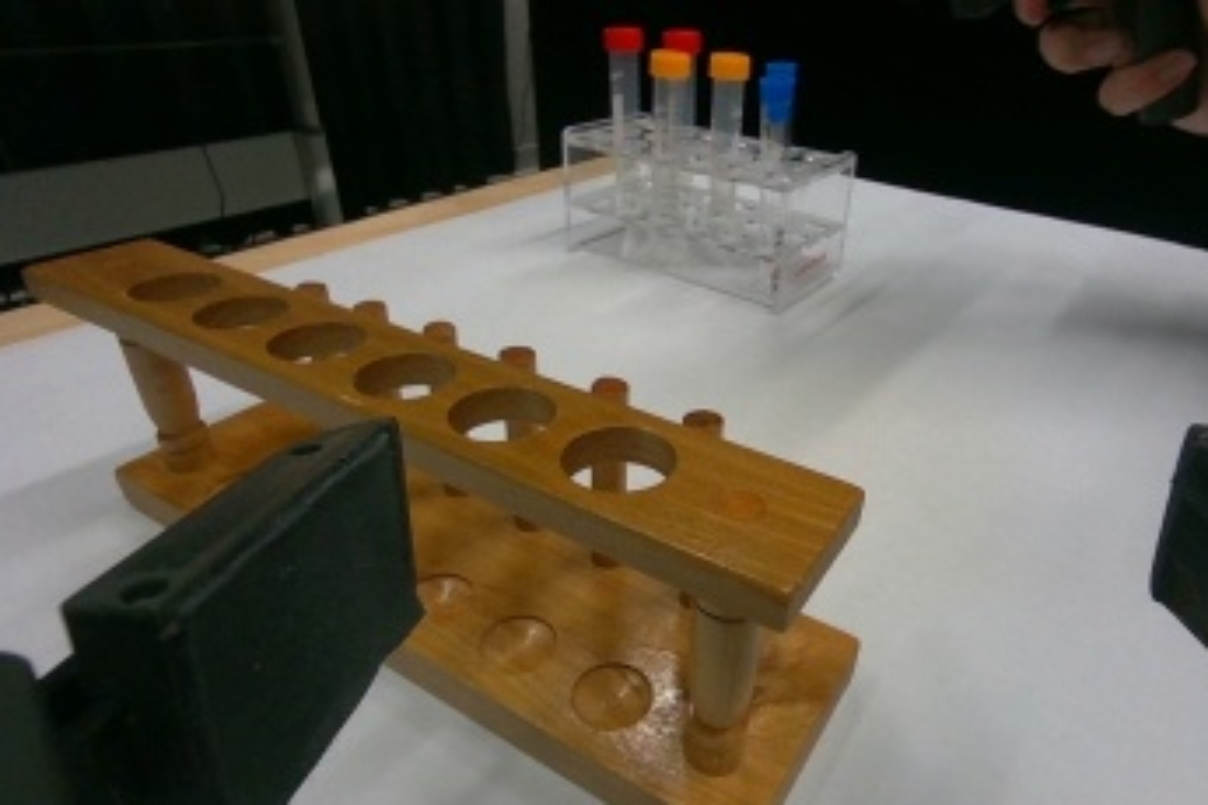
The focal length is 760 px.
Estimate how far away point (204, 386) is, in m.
0.33
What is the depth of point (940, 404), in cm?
34.2
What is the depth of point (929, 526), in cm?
26.9
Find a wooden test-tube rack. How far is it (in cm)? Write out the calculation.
Pixel: (621, 638)
Opposite edges: (29, 278), (835, 701)
Size in the image = sqrt((835 - 29)^2 + (701 - 278)^2) = 910 px
Actual size ≈ 25.0 cm
Distance from the camera = focal length * actual size / size in the image = 760 * 25.0 / 910 = 20.9 cm
